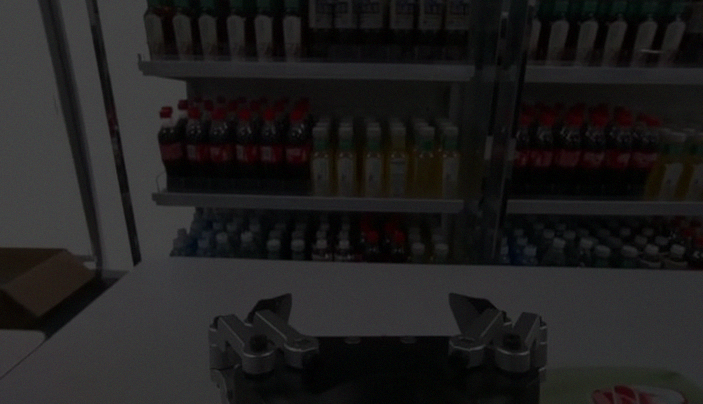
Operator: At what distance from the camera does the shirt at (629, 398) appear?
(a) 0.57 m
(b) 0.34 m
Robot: (b) 0.34 m
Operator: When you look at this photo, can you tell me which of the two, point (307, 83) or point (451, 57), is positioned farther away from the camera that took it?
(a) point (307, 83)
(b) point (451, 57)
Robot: (a) point (307, 83)
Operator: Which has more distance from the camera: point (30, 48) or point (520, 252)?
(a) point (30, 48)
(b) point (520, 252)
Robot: (a) point (30, 48)
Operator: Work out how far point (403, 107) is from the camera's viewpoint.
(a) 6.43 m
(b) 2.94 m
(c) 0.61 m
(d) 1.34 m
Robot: (d) 1.34 m
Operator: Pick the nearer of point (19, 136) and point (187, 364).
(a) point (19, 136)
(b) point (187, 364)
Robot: (b) point (187, 364)
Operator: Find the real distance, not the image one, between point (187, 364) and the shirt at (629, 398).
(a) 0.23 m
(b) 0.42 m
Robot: (b) 0.42 m
